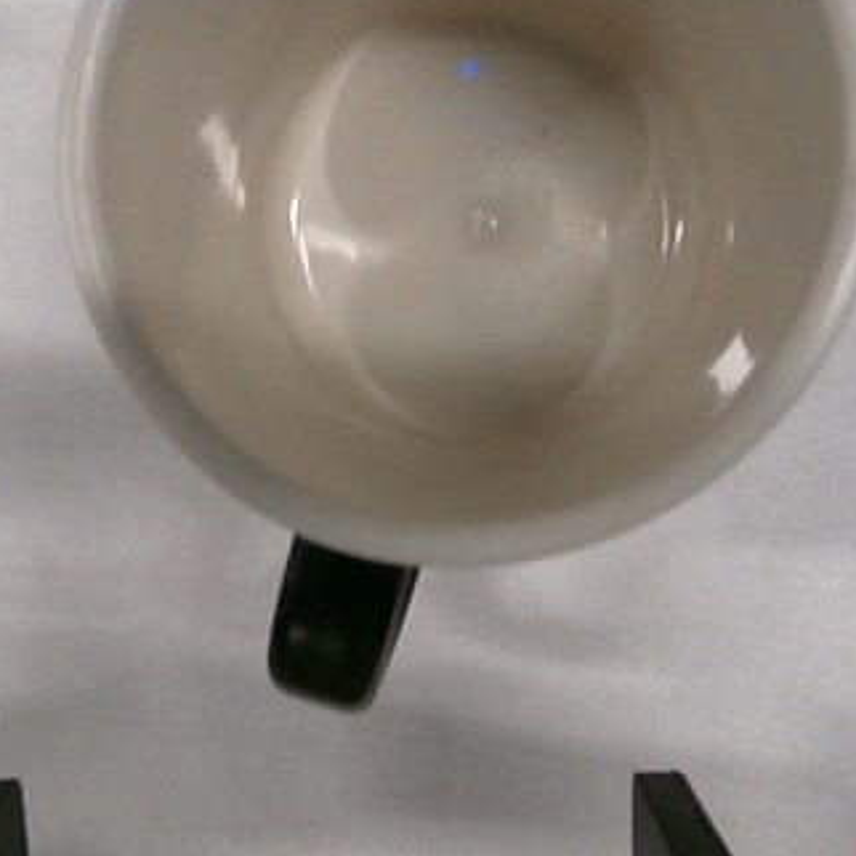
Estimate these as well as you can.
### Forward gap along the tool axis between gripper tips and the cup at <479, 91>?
4.6 centimetres

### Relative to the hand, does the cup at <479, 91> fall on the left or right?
right

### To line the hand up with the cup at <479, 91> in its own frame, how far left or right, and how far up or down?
right: 2.7 centimetres and up: 11.7 centimetres

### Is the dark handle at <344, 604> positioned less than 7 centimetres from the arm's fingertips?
yes

